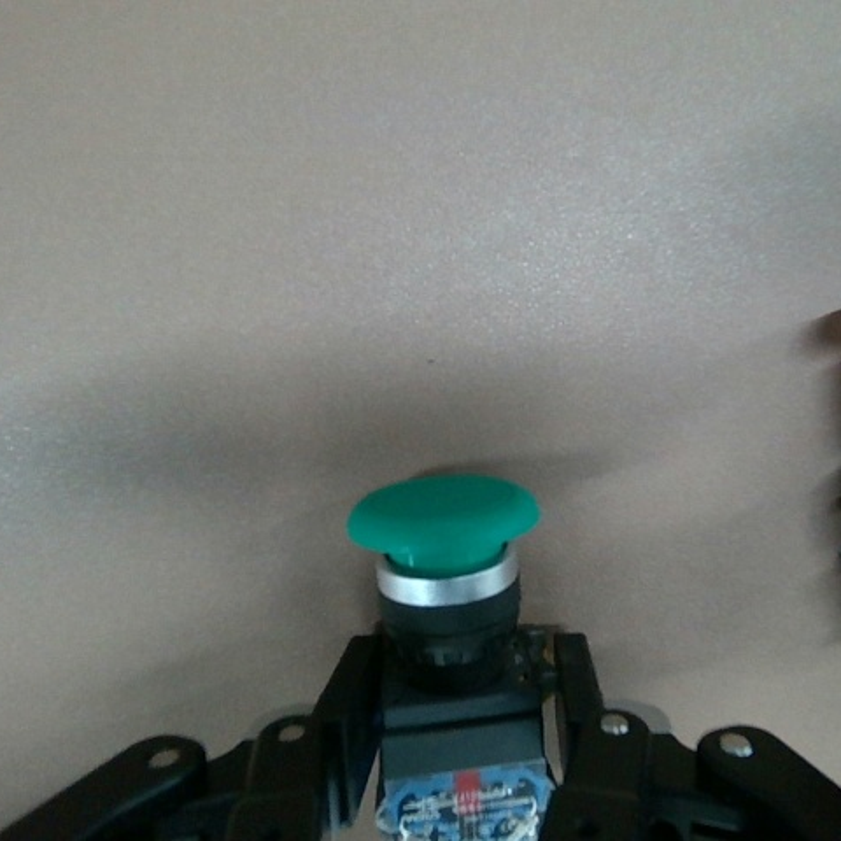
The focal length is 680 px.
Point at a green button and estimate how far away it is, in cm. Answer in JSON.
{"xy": [444, 526], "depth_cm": 12.5}
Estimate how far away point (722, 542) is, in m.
0.156
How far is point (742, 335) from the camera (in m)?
0.150
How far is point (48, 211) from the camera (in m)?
0.136
